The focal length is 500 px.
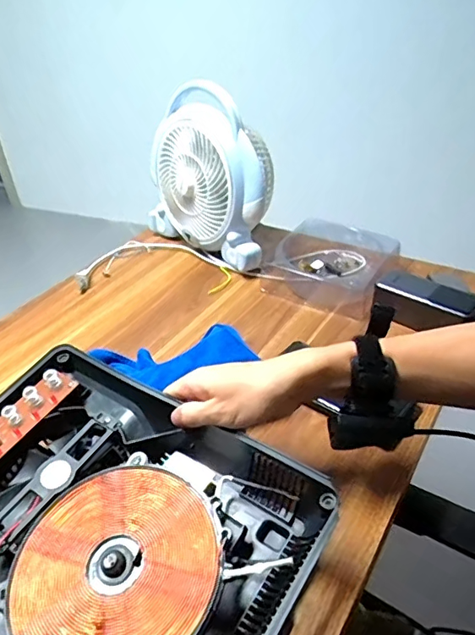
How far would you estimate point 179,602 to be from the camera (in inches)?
13.44

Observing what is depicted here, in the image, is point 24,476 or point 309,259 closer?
point 24,476

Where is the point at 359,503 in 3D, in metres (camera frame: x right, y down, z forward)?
(0.114, 0.174, 0.470)

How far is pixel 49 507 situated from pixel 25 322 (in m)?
0.40

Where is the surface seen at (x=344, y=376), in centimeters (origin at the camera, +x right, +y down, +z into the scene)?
(9.0, 5.0, 42.4)

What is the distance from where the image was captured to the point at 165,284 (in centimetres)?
81.8

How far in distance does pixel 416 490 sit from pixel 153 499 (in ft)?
1.06

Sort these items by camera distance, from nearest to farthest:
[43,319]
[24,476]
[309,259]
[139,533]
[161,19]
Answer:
[139,533], [24,476], [43,319], [309,259], [161,19]

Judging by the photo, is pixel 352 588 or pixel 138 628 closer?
pixel 138 628

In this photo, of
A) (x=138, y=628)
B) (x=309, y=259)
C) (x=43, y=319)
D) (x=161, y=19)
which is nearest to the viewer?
(x=138, y=628)

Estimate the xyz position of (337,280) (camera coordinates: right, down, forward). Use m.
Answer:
(0.154, -0.057, 0.774)

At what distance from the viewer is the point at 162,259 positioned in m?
0.88

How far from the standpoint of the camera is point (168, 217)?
2.991ft

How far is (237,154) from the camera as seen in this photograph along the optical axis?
0.76 meters

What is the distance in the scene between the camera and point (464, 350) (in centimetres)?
40.7

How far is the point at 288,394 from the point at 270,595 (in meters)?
0.15

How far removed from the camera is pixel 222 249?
0.83 metres

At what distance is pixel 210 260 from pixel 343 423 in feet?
1.59

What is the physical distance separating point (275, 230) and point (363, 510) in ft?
2.04

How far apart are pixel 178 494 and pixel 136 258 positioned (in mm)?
563

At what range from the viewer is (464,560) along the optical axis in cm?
53.0

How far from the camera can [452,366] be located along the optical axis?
412 millimetres
